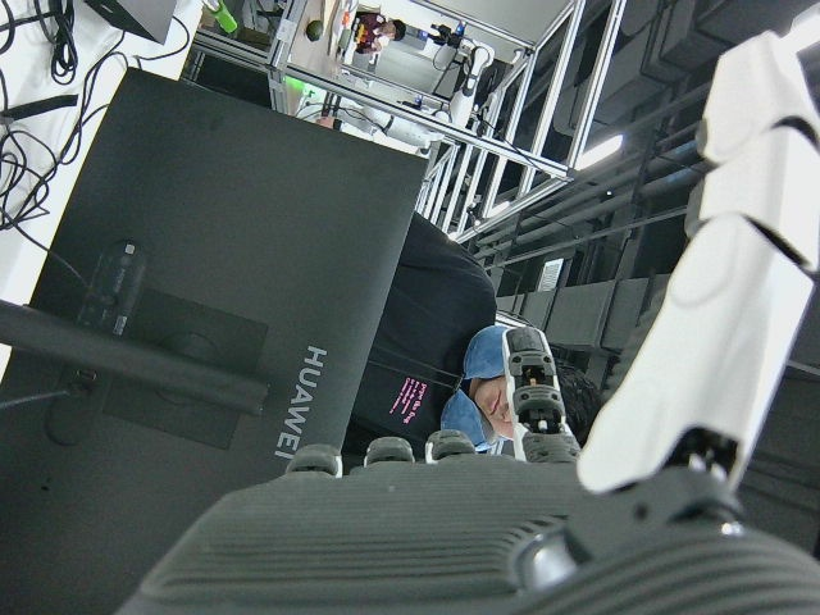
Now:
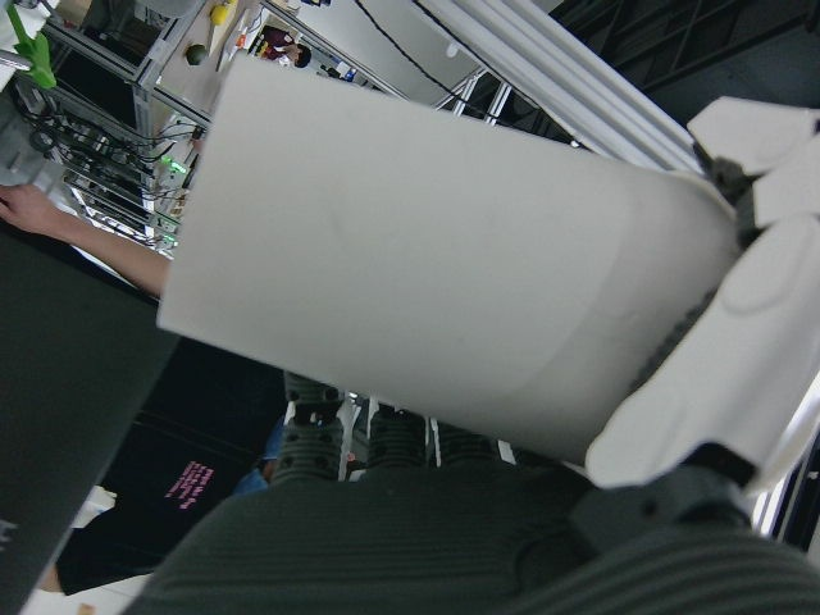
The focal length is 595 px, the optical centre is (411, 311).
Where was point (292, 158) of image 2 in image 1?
out of view
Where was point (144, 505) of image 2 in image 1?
[368, 421]
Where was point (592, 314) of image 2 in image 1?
out of view
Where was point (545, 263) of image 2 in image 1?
out of view
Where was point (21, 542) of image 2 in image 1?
[331, 367]
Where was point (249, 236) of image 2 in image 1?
out of view
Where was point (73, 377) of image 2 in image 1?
[345, 220]
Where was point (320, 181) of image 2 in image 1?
out of view
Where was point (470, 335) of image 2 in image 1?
out of view
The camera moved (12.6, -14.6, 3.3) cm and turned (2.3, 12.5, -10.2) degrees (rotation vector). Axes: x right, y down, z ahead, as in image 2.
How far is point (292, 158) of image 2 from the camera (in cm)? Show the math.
Match in image 1: out of view, so can't triangulate
Depth by eye ≈ 9.7 cm
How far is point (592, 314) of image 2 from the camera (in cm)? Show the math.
Match in image 1: out of view, so can't triangulate
Depth by eye ≈ 9.6 cm
